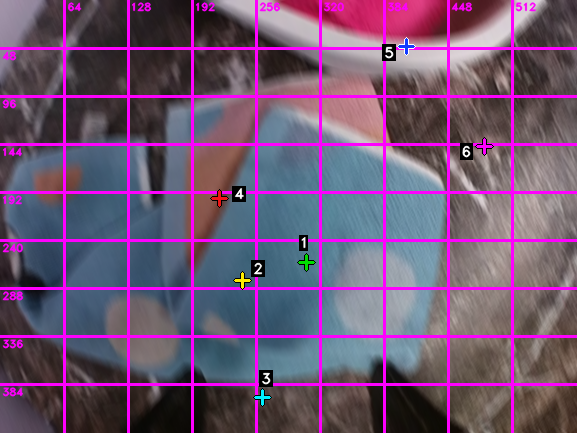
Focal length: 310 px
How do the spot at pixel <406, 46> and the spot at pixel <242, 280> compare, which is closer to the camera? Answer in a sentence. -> In this photo, of the spot at pixel <406, 46> and the spot at pixel <242, 280>, the one closer to the camera is the spot at pixel <406, 46>.
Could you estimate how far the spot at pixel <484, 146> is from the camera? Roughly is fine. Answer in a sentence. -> Relative to the camera, the spot at pixel <484, 146> sits at a depth of 15 centimeters.
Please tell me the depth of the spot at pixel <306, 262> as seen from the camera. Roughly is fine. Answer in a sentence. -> From the look of it, the spot at pixel <306, 262> is 14 centimeters from the camera.
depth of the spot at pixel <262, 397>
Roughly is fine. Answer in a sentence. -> The spot at pixel <262, 397> appears at a camera distance of 18 centimeters.
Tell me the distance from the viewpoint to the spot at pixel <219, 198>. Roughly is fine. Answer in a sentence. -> The camera depth at the spot at pixel <219, 198> is 15 centimeters.
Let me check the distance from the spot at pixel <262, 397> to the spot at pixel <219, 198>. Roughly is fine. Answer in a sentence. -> distance from the spot at pixel <262, 397> to the spot at pixel <219, 198> is roughly 13 centimeters
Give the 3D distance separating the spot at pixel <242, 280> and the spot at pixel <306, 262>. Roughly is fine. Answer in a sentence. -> The vector from the spot at pixel <242, 280> to the spot at pixel <306, 262> has a length of 3 centimeters.
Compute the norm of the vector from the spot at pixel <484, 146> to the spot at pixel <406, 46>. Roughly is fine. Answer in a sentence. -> Measured in 3D, the distance from the spot at pixel <484, 146> to the spot at pixel <406, 46> is 11 centimeters.
